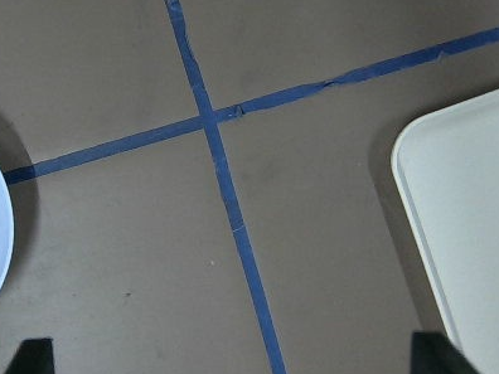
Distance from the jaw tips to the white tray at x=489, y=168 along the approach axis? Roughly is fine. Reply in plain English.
Along the gripper's pointing direction, the white tray at x=489, y=168 lies ahead of the fingertips by 0.27 m.

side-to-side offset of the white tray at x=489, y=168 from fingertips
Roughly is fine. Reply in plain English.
The sideways correction needed to align the end effector with the white tray at x=489, y=168 is 0.21 m right.

